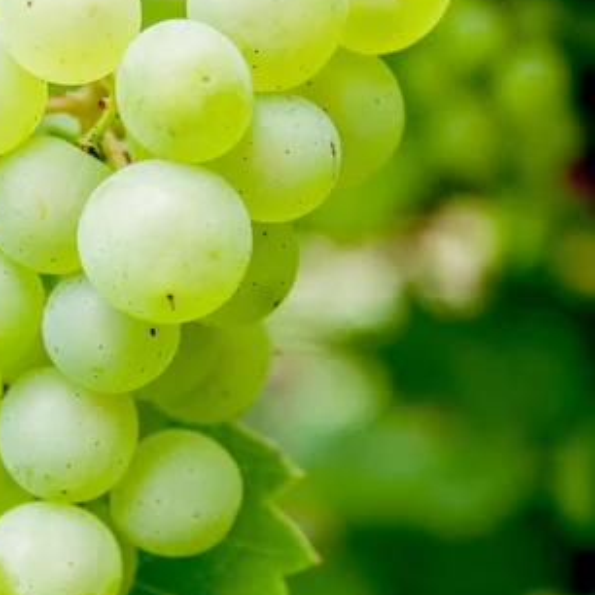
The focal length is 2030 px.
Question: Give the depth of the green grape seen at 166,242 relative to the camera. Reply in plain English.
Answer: From where the picture was taken, the green grape seen at 166,242 is about 19.4 cm away.

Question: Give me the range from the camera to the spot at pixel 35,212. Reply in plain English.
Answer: The spot at pixel 35,212 appears at a camera distance of 20.4 cm.

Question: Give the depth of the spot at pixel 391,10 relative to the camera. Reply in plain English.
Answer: The spot at pixel 391,10 has a depth from the camera of 21.2 cm.

